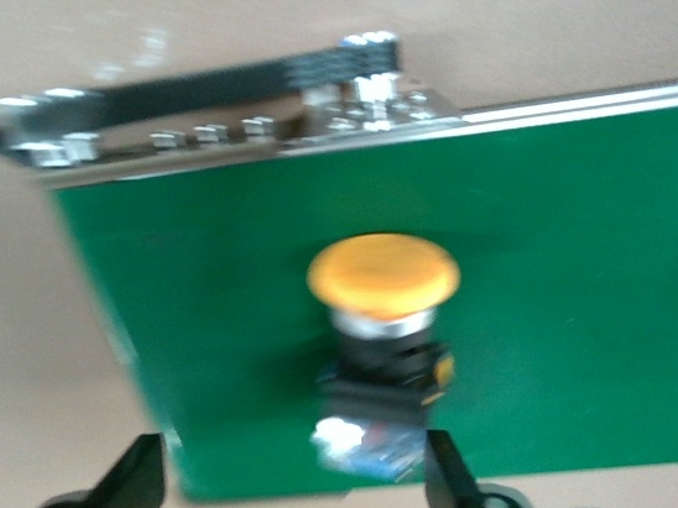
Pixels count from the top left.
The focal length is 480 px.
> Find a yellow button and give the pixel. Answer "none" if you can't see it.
(385, 278)
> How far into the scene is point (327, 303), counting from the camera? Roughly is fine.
17 cm
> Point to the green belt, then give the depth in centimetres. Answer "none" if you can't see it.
(570, 284), 16 cm
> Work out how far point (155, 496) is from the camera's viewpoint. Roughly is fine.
14 cm
